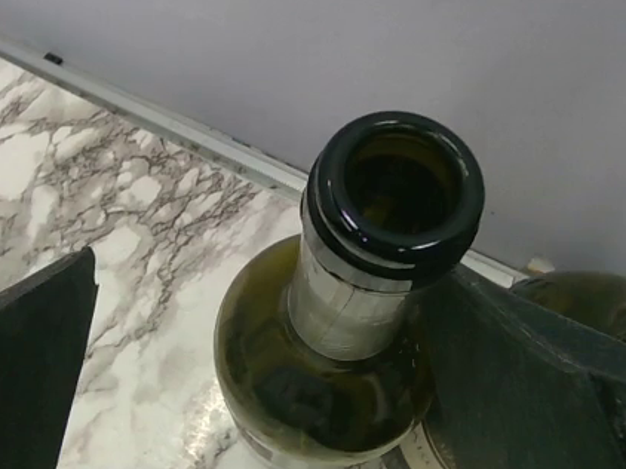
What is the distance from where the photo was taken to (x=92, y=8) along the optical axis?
16.05 inches

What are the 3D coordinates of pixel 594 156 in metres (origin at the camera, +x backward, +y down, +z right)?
(-0.321, -0.043, 0.152)

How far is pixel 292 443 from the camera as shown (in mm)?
173

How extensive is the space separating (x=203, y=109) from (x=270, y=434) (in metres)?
0.335

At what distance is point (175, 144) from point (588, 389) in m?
0.383

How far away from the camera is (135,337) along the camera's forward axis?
0.364m

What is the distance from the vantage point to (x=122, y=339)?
0.363m

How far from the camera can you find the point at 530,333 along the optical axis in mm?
93

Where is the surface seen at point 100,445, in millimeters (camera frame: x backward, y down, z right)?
(-339, 123, -124)

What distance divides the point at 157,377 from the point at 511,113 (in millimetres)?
257

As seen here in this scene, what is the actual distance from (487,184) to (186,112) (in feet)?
0.813

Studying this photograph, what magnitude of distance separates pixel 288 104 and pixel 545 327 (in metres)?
0.330

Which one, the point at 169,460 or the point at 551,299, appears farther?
the point at 169,460

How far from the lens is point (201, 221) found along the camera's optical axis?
0.399m

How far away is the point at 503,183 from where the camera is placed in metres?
0.376

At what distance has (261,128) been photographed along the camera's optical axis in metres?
0.447

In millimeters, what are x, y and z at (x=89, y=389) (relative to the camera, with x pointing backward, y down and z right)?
(-350, 93, -135)

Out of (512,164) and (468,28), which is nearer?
(468,28)

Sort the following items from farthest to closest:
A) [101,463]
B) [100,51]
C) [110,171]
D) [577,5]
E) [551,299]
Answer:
[100,51]
[110,171]
[101,463]
[577,5]
[551,299]

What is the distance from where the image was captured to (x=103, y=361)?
35.7cm

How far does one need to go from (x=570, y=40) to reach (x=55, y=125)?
347 millimetres

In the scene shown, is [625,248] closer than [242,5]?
No

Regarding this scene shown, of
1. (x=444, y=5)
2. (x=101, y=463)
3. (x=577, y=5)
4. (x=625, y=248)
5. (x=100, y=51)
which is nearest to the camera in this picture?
(x=577, y=5)
